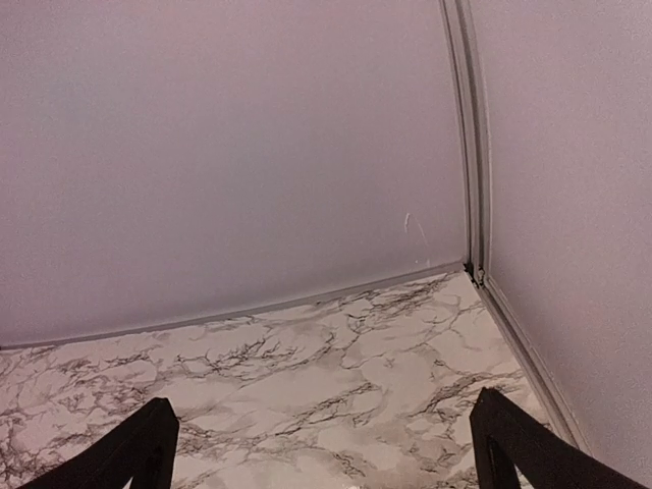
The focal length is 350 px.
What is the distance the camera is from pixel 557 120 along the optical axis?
0.26m

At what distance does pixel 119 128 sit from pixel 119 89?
0.194 ft

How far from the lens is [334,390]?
39.4 cm

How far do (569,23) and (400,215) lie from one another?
36.2 cm

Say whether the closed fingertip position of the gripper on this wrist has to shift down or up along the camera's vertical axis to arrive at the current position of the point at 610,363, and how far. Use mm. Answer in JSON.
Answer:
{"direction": "down", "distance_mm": 57}

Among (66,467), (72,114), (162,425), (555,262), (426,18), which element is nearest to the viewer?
(66,467)

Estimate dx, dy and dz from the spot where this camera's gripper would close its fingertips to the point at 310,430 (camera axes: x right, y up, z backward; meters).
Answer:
(-0.011, -0.157, -0.257)

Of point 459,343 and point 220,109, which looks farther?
point 220,109

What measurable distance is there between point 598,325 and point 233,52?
0.51m

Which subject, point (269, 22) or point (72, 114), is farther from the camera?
point (72, 114)

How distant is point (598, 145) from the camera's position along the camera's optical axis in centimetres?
21.1

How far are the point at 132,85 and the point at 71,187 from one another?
0.21 m

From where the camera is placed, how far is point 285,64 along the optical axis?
0.41 m

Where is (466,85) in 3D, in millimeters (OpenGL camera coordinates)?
(199, 210, -412)

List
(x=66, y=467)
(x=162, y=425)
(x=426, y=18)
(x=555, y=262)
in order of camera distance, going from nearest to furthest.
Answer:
(x=66, y=467)
(x=162, y=425)
(x=555, y=262)
(x=426, y=18)

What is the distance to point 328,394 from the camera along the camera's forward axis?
1.281 feet

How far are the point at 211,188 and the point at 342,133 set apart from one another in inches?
8.02

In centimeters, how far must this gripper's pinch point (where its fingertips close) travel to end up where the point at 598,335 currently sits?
30.1

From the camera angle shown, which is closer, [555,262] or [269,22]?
[555,262]

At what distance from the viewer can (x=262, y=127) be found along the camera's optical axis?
45.4cm

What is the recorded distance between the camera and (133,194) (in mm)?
490

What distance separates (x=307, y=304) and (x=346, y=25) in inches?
16.17

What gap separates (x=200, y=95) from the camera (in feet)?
1.40

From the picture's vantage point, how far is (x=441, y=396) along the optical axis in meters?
0.35

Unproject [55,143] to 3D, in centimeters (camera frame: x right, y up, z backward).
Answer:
(-42.1, 15.8, -43.9)

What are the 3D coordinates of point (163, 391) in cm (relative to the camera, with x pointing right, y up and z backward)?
(-22.4, -21.7, -44.4)

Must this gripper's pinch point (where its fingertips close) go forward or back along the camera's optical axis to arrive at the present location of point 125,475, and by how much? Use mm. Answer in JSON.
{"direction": "back", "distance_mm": 32}
